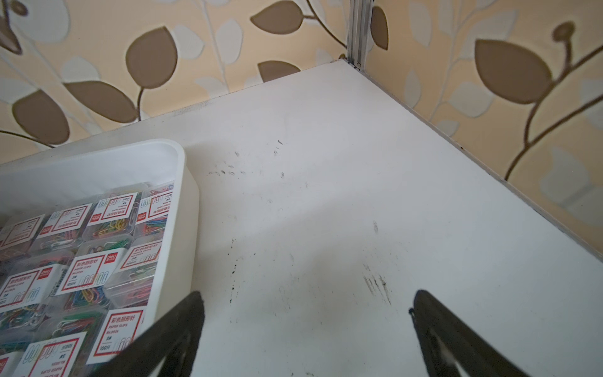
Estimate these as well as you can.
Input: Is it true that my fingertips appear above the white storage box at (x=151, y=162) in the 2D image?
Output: No.
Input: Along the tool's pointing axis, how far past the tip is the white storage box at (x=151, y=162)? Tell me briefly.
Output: Still 199 millimetres.
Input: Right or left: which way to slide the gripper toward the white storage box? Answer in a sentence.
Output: I'd say left.
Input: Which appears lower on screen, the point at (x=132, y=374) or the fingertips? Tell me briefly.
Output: The point at (x=132, y=374) is lower in the shot.
